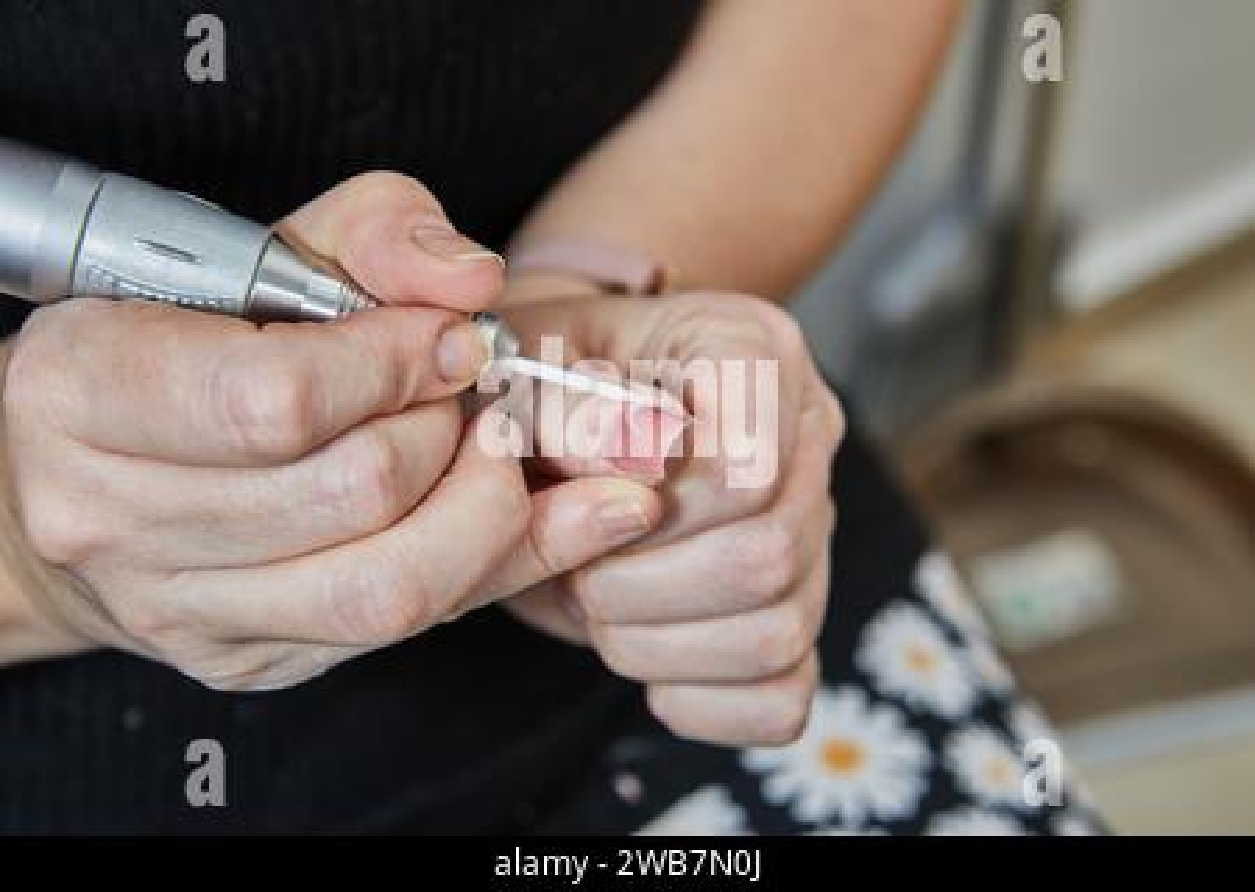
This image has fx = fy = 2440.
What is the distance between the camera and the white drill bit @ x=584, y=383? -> 40.0 cm
